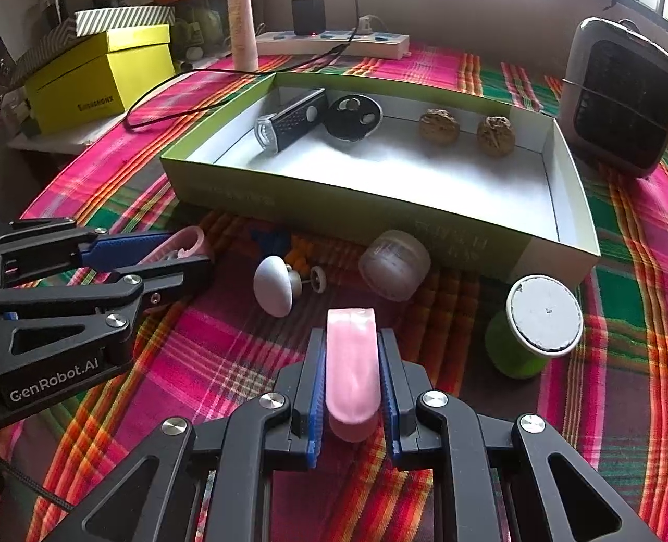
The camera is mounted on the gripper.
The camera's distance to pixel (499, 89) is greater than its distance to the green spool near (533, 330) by 0.206 meters.
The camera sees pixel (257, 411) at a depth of 0.075 meters.
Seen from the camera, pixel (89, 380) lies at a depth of 0.070 meters.
